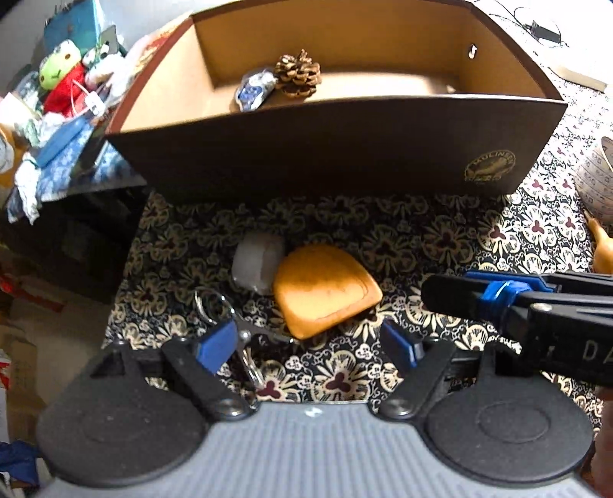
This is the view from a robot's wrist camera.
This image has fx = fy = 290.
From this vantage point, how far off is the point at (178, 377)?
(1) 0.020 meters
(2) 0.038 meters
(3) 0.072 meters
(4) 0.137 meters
(3)
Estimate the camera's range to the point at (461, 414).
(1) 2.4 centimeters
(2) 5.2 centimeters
(2)
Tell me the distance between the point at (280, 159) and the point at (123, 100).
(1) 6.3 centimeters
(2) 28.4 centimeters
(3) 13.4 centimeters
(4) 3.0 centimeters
(3)
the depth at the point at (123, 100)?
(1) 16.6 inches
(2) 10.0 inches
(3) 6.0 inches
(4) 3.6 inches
(3)
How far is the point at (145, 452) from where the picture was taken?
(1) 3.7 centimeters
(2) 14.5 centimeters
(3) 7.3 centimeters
(1)
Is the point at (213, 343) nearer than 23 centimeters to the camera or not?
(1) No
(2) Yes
(2)
